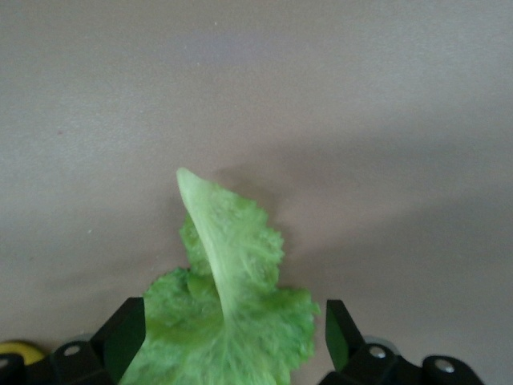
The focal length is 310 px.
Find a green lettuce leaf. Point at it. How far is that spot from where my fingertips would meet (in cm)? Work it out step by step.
Where the fingertips would meet: pixel (238, 306), depth ≈ 16.4 cm
Green lettuce leaf: pixel (223, 326), depth ≈ 17.2 cm
Forward = object depth − fingertip depth = 17.2 − 16.4 = 0.8 cm
Right of the fingertips ≈ -0.9 cm
Down from the fingertips ≈ 1.4 cm
Distance = √(forward² + right² + down²) = √(0.8² + (-0.9)² + 1.4²) = 1.8 cm
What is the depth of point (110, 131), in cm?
17.4
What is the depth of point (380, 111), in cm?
17.7
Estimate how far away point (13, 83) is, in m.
0.17
